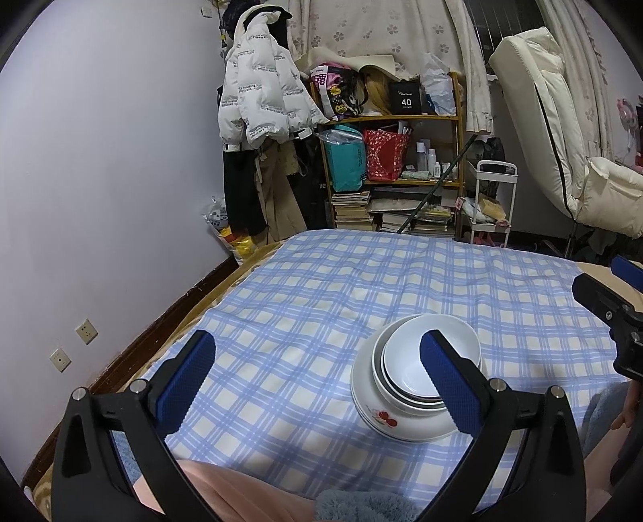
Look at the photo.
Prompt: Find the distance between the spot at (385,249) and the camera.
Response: 59.6 cm

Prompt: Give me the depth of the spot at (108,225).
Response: 76.8 cm

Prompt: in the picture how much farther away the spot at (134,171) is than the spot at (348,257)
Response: 24.2 cm

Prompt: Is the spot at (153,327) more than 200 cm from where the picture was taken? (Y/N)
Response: N

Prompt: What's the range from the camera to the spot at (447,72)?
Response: 75.1 cm

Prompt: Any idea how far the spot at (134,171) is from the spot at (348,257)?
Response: 100.8 cm

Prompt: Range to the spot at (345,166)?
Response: 110.5 cm

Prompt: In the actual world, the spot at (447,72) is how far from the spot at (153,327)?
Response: 183.2 cm

